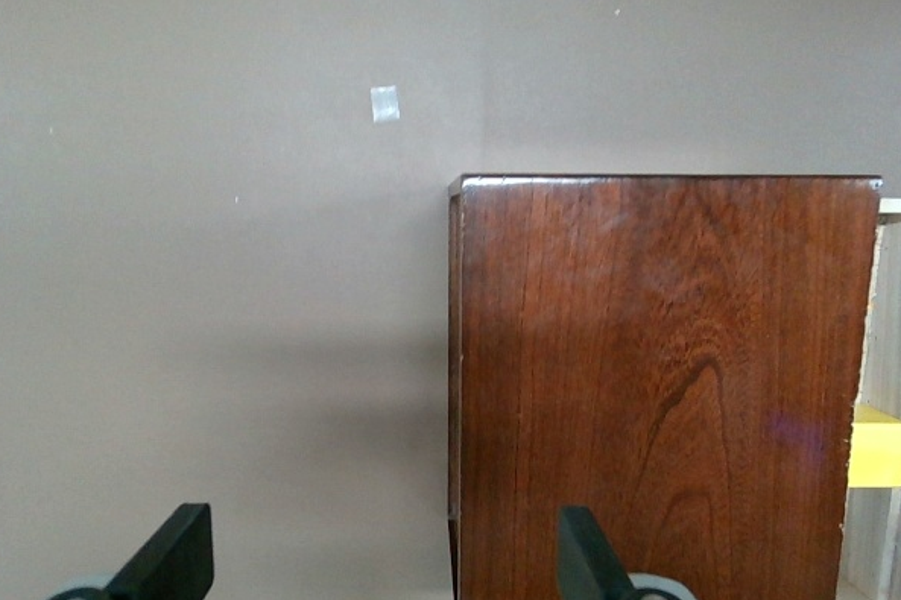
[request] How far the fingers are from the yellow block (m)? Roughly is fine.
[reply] 0.43 metres.
